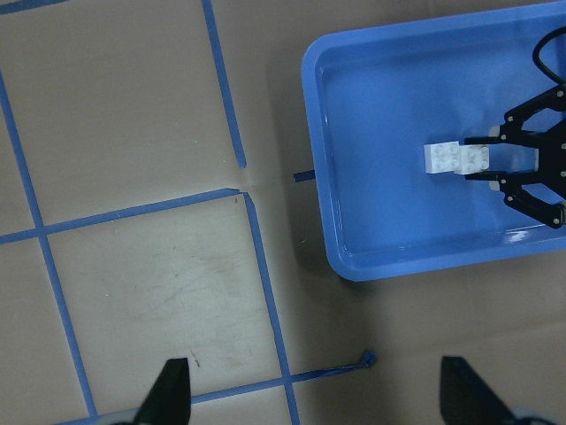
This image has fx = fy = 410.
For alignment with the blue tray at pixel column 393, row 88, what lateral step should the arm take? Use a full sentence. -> Taken left-right from the claw, the blue tray is located 10.8 cm right.
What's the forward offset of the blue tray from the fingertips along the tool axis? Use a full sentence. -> For the fingertips to be even with the blue tray, the arm must advance 32.4 cm.
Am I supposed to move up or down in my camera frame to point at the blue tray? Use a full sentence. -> In my own camera frame, to point at the blue tray I have to go up.
